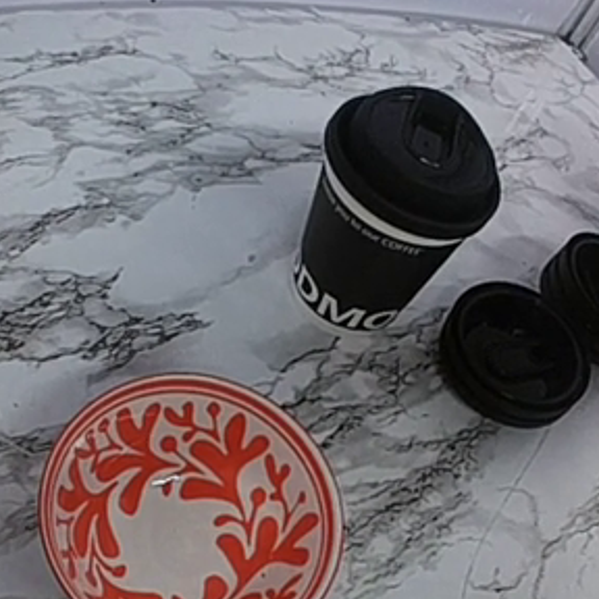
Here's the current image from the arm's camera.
For a 0.041 meters opening, is the black lid seen at [408, 154] narrow enough? (Y/N)
N
How far is the black lid seen at [408, 154] from me, looking through this camera (m)? Roughly is fine. Use a full sentence.
The depth of the black lid seen at [408, 154] is 0.30 meters.
Please tell me the depth of the red patterned bowl as seen from the camera. [m] Roughly is fine. Use a full sentence.
The camera depth at the red patterned bowl is 0.30 meters.
